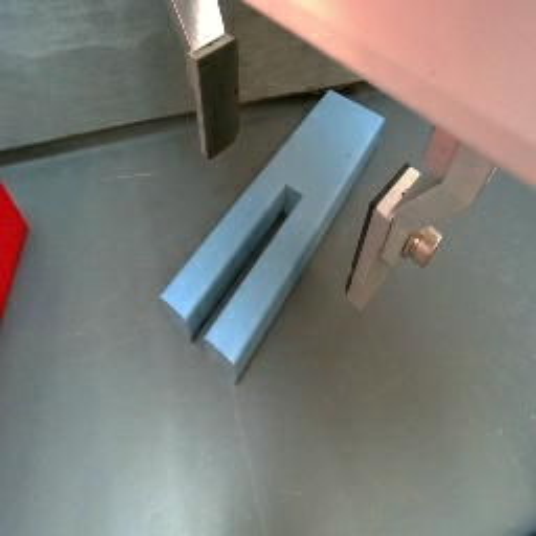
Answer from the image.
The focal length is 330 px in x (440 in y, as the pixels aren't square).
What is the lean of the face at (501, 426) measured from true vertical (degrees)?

90 deg

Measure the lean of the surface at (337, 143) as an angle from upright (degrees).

89 deg

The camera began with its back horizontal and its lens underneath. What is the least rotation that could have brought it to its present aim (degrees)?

37 deg

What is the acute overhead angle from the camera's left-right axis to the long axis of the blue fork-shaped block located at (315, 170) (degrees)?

55 deg

